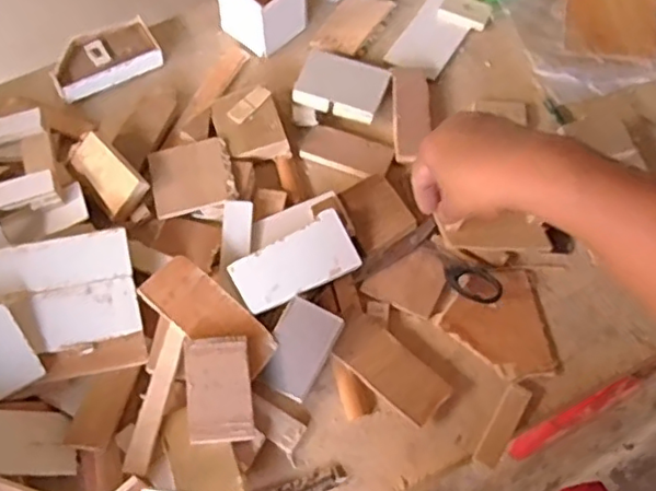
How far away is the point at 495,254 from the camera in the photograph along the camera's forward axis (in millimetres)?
601

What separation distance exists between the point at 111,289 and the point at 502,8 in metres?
0.51

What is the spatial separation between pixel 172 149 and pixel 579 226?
1.219 feet

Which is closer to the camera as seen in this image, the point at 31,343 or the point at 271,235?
the point at 31,343

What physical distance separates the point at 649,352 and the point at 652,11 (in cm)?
41.0

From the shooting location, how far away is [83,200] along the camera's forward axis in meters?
0.59

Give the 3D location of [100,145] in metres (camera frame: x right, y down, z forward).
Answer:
(-0.208, -0.088, 0.609)

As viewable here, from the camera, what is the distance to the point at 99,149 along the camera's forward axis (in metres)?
0.61

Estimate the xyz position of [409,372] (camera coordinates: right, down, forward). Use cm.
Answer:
(6.4, 10.4, 53.1)

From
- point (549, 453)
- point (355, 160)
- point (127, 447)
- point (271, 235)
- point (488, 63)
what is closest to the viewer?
point (127, 447)

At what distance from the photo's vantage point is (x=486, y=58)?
28.85 inches

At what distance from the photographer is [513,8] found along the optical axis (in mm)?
758

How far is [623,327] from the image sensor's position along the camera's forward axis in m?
0.58

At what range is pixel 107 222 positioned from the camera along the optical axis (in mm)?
595

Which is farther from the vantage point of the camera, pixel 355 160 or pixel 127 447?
pixel 355 160

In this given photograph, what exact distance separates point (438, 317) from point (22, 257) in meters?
0.35

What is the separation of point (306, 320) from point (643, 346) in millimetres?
283

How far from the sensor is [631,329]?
57.7 cm

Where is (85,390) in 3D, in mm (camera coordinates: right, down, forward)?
(-193, 116, 506)

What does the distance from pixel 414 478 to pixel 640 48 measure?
0.52 meters

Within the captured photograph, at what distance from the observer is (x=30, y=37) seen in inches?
41.43

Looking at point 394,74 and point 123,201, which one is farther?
point 394,74

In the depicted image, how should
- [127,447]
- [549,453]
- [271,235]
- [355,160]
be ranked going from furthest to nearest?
[549,453]
[355,160]
[271,235]
[127,447]
